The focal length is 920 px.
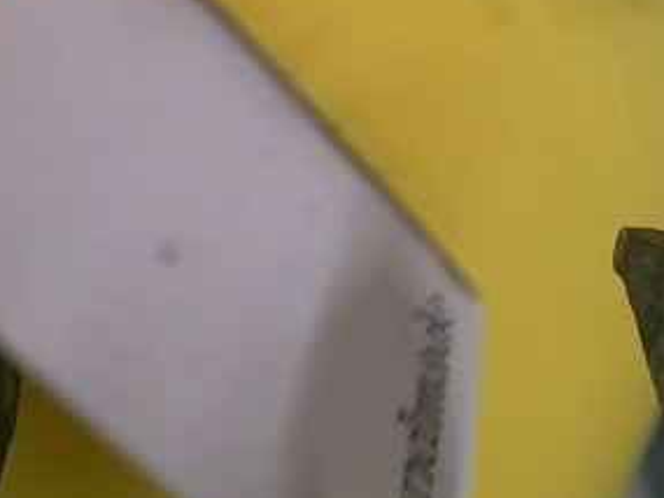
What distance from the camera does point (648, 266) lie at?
100 mm

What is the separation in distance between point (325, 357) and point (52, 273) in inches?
1.32

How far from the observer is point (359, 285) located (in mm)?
112

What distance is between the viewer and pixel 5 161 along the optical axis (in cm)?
8.0

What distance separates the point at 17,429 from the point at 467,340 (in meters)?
0.059

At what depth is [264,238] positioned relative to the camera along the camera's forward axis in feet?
0.336

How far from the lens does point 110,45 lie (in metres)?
0.096

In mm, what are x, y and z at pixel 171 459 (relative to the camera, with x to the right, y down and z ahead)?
(-14, 18, 80)

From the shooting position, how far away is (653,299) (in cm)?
10.0

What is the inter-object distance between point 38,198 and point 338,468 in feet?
0.133

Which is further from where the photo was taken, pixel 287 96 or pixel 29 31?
pixel 287 96

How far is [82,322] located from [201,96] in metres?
0.036

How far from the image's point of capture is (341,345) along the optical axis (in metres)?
0.104

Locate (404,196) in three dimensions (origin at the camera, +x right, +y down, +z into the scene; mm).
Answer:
(11, -8, 145)

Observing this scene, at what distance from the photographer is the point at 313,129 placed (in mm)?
121

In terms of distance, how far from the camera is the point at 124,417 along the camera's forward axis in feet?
0.258

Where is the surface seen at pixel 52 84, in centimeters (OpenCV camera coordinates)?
(-2.7, -1.6, 8.8)

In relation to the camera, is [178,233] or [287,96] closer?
[178,233]

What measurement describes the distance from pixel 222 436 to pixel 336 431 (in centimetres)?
1.6
